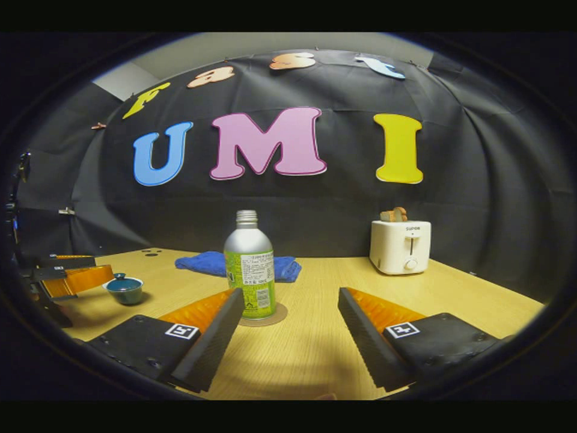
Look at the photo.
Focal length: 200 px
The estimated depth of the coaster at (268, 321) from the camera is 24.2 centimeters.
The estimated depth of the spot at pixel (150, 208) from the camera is 63.3 centimeters.
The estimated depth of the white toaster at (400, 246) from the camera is 38.0 centimeters.
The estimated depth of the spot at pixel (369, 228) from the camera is 56.6 centimeters.
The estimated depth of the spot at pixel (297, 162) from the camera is 53.7 centimeters.
